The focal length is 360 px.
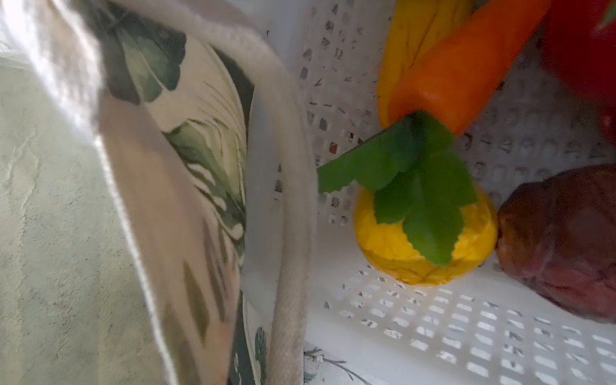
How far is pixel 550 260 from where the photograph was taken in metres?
0.18

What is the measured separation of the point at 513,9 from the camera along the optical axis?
0.714 feet

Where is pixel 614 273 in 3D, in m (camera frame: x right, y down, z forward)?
(0.114, 0.029, 0.179)

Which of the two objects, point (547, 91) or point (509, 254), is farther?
point (547, 91)

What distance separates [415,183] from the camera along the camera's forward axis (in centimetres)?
19.3

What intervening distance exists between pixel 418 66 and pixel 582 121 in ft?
0.33

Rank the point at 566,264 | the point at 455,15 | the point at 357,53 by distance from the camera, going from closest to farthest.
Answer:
the point at 566,264 → the point at 455,15 → the point at 357,53

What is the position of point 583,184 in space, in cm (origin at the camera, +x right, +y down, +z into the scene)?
(10.8, -0.3, 18.4)

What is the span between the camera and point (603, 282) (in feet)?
0.59

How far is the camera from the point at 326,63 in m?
0.24

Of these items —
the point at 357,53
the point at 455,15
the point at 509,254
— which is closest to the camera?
the point at 509,254

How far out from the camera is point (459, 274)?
0.21 m

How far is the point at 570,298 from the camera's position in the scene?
0.19 m

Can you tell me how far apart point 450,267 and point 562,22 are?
122 mm

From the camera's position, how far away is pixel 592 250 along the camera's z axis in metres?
0.18

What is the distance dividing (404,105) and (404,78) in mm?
13

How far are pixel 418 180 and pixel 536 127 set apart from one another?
9.9 cm

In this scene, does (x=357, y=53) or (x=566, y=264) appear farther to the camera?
(x=357, y=53)

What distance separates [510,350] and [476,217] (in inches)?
2.24

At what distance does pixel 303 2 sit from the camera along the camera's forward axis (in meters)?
0.21

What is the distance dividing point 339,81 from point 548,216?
13.0cm

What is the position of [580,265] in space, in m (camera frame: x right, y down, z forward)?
(0.105, 0.028, 0.181)

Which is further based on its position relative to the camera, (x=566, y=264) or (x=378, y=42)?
(x=378, y=42)
